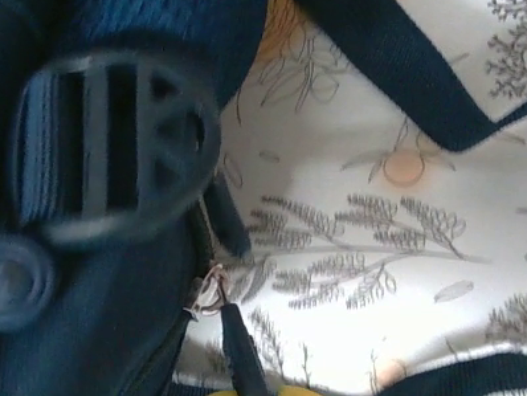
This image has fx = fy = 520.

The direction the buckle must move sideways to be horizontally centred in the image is right.
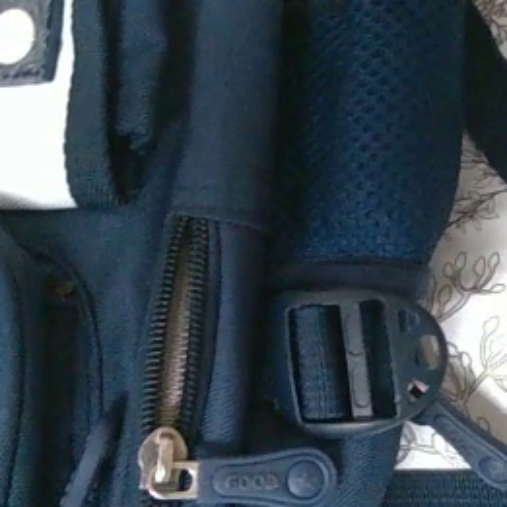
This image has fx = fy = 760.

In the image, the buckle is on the right.
